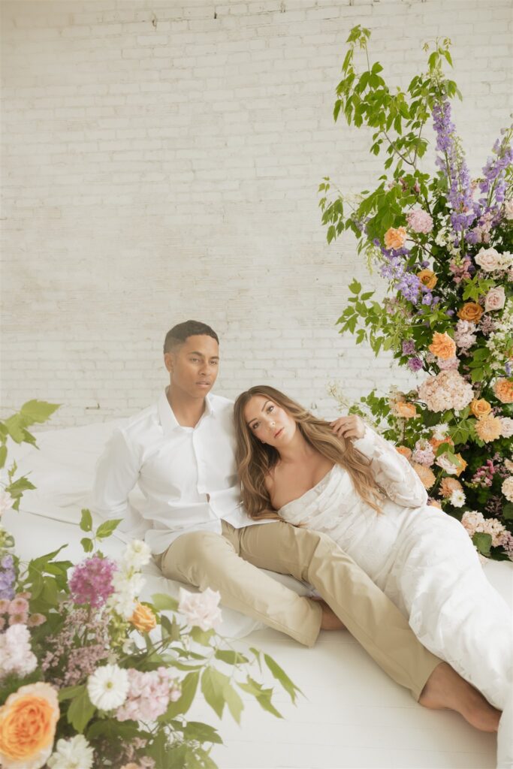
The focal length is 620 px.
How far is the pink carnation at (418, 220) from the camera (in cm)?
240.9
